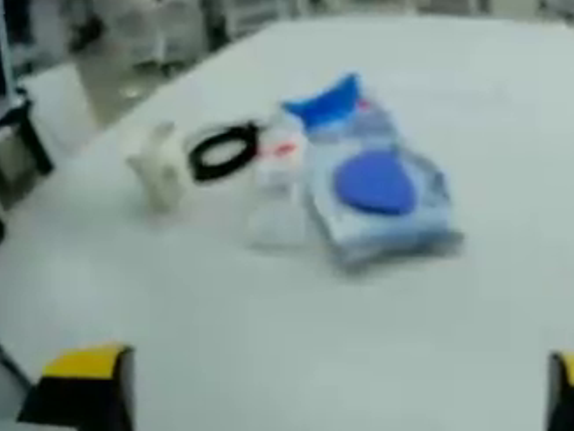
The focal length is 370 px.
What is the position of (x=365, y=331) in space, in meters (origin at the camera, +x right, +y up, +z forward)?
(0.054, -0.083, 0.253)

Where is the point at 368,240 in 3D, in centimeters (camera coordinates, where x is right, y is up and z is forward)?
(6.4, -2.0, 28.9)

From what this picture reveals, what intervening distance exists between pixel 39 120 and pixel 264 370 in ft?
6.631

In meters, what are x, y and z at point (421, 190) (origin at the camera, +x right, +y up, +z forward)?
(0.128, 0.023, 0.340)

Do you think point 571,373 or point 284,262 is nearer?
point 571,373

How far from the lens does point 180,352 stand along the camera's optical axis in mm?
271

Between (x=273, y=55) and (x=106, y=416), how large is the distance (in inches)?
33.82

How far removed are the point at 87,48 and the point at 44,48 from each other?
653 millimetres

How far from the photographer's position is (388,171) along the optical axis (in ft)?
1.206

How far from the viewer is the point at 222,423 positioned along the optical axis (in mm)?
221

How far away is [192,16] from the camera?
295.4 centimetres

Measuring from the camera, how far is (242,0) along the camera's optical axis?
2664 millimetres

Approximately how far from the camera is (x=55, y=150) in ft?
5.814

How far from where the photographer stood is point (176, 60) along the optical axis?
2.909 metres

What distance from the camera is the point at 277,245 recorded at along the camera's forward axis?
33.9 cm

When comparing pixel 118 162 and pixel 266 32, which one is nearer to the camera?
pixel 118 162

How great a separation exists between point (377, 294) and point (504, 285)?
100mm

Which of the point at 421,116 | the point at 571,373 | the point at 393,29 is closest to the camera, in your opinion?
the point at 571,373

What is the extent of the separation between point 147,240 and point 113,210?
0.100m

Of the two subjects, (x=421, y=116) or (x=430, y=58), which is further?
(x=430, y=58)

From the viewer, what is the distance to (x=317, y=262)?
31.3cm

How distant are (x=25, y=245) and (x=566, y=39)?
1168 millimetres

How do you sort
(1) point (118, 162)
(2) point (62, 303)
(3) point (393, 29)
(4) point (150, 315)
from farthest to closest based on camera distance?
(3) point (393, 29) > (1) point (118, 162) > (2) point (62, 303) > (4) point (150, 315)
